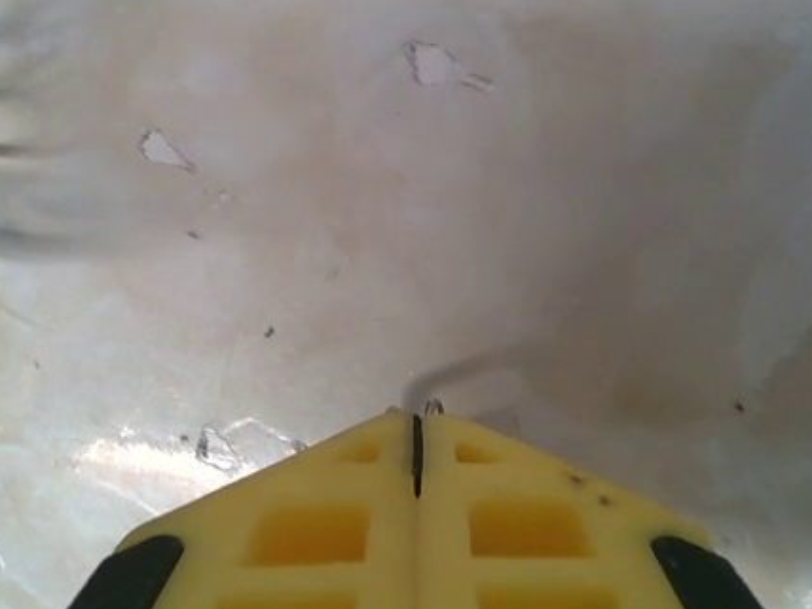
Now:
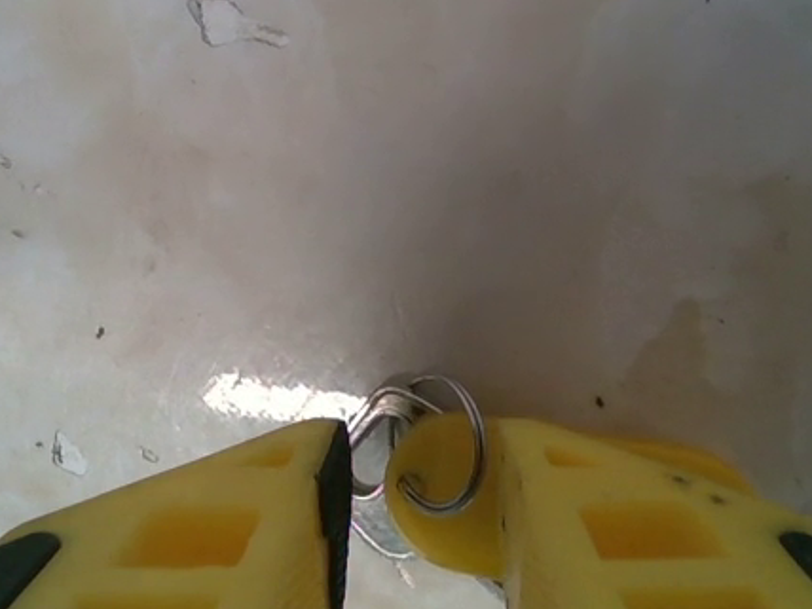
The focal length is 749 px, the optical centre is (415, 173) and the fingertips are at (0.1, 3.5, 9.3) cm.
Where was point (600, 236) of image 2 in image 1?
[749, 270]
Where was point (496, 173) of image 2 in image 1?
[665, 214]
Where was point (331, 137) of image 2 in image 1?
[525, 173]
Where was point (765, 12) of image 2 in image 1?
out of view
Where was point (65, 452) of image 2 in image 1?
[211, 446]
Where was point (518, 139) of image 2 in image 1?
[687, 188]
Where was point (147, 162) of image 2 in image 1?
[342, 179]
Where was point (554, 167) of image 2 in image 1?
[715, 213]
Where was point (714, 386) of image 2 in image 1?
out of view
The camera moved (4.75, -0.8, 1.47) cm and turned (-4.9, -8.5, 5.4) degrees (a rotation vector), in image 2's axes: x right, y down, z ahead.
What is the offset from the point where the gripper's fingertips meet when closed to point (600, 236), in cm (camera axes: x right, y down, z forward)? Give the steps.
Match in image 1: (749, 270)
Lens distortion: small
Corrected for the turn = (749, 270) rotated by (4.9, 8.5, -5.4) degrees = (896, 171)
Disparity in x = 896 - 600 = 296 px
Pixels from centre = 896 - 415 = 481 px
Depth = (focal length * move right - pixels from centre * move ahead) / disparity = (749 * 4.75 - 481 * 1.47) / 296 = (3557.75 - 707.07) / 296 = 2850.68 / 296 = 9.6 cm
Right of the camera = (x - centre x) * depth / focal length = (600 - 415) * 9.6 / 749 = 2.4 cm
Down from the camera = (y - centre y) * depth / focal length = (236 - 173) * 9.6 / 749 = 0.8 cm
Offset = (right, down, depth) - fingertips = (2.4, 0.8, 9.6) - (0.1, 3.5, 9.3) = (2.3, -2.7, 0.3) cm
Would the fingertips close on that exact spot? no
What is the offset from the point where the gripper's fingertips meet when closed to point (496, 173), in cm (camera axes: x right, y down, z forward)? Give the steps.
Match in image 1: (665, 214)
Lens distortion: small
Corrected for the turn = (665, 214) rotated by (4.9, 8.5, -5.4) degrees = (796, 120)
Disparity in x = 796 - 496 = 300 px
Pixels from centre = 796 - 415 = 381 px
Depth = (focal length * move right - pixels from centre * move ahead) / disparity = (749 * 4.75 - 381 * 1.47) / 300 = (3557.75 - 560.07) / 300 = 2997.68 / 300 = 10.0 cm
Right of the camera = (x - centre x) * depth / focal length = (496 - 415) * 10.0 / 749 = 1.1 cm
Down from the camera = (y - centre y) * depth / focal length = (173 - 173) * 10.0 / 749 = 0.0 cm
Offset = (right, down, depth) - fingertips = (1.1, 0.0, 10.0) - (0.1, 3.5, 9.3) = (1.0, -3.5, 0.7) cm
Would the fingertips close on that exact spot? no
